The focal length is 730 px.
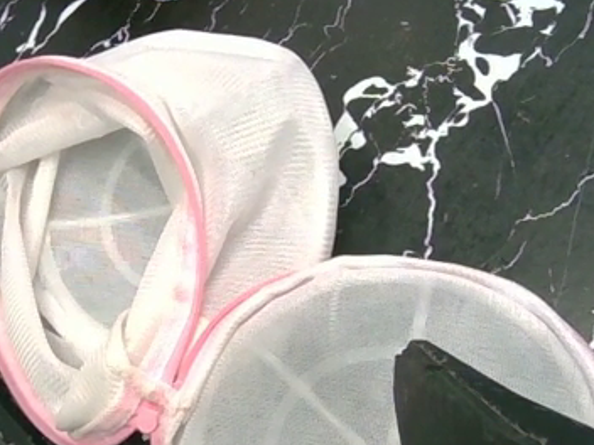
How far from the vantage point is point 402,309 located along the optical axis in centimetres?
26.4

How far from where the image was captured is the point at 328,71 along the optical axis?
343 mm

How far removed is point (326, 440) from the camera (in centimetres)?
27.2

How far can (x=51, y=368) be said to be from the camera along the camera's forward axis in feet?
0.92

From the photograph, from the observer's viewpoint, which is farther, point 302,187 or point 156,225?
point 156,225

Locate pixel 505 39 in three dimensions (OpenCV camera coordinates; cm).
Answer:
(8.6, -7.6, 32.0)

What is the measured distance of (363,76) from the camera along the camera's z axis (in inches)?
13.22

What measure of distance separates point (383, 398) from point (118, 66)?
0.572 feet

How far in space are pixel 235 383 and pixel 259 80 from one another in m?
0.12

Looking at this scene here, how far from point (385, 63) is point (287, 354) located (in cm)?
14.2

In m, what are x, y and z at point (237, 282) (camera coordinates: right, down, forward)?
(-0.024, 0.023, 0.280)

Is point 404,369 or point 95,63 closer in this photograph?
point 404,369

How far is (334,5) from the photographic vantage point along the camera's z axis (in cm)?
35.7

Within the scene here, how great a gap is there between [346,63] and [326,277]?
120mm

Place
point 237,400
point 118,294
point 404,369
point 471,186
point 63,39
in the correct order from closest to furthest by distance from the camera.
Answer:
point 404,369, point 237,400, point 471,186, point 118,294, point 63,39

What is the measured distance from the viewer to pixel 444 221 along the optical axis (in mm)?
298

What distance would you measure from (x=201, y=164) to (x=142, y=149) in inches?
2.91

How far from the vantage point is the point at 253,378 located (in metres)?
0.27

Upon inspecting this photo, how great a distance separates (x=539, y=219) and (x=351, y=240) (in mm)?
72

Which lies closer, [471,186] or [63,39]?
[471,186]

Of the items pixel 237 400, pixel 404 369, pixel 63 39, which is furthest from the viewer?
pixel 63 39

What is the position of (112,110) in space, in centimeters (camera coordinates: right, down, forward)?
(-7.7, -4.6, 29.9)

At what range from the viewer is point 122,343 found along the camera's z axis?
273 millimetres
